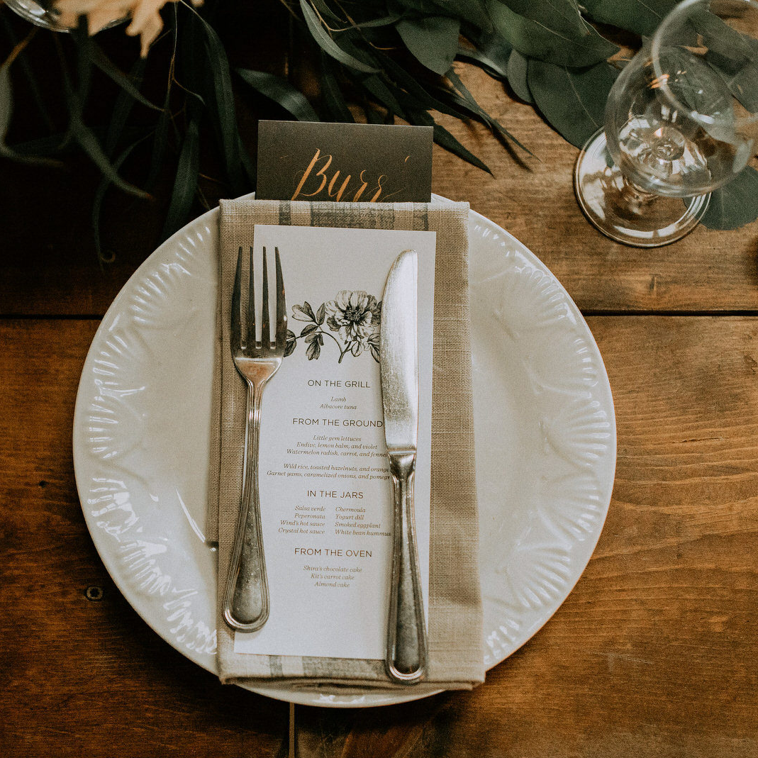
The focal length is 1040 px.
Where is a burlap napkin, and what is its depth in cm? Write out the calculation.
Pixel: (442, 449)
Opposite edges: (357, 205), (390, 684)
Apparent span = sqrt((390 - 357)^2 + (684 - 205)^2) = 480 px
Actual span ≈ 24.0 cm
Distance from the camera = focal length * actual span / apparent span = 1040 * 24.0 / 480 = 52.0 cm
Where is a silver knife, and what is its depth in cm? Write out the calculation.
Pixel: (403, 467)
Opposite edges: (399, 257), (405, 684)
Apparent span = sqrt((405 - 399)^2 + (684 - 257)^2) = 427 px
Actual span ≈ 21.3 cm
Distance from the camera = focal length * actual span / apparent span = 1040 * 21.3 / 427 = 51.9 cm
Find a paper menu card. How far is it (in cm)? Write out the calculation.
Pixel: (334, 444)
Opposite edges: (321, 655), (350, 227)
Apparent span = sqrt((350 - 321)^2 + (655 - 227)^2) = 429 px
Actual span ≈ 21.6 cm
Distance from the camera = focal length * actual span / apparent span = 1040 * 21.6 / 429 = 52.4 cm
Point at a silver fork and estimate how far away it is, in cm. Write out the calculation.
Pixel: (256, 379)
Opposite edges: (246, 631), (265, 245)
Apparent span = sqrt((265 - 246)^2 + (631 - 245)^2) = 386 px
Actual span ≈ 19.0 cm
Distance from the camera = focal length * actual span / apparent span = 1040 * 19.0 / 386 = 51.2 cm
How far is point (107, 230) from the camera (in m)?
0.573
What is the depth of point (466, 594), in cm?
50.8
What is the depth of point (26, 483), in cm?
55.1
